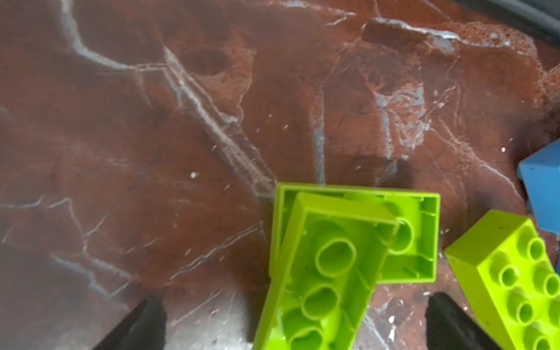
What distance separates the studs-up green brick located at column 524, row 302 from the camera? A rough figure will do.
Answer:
approx. 5 inches
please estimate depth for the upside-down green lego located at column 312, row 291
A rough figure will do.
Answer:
approx. 4 inches
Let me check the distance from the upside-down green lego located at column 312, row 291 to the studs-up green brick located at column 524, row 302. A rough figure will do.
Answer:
approx. 3 inches
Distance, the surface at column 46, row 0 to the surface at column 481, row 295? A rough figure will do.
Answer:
approx. 7 inches
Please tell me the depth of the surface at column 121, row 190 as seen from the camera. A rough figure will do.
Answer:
approx. 4 inches
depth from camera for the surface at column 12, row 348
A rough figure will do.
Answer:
approx. 4 inches
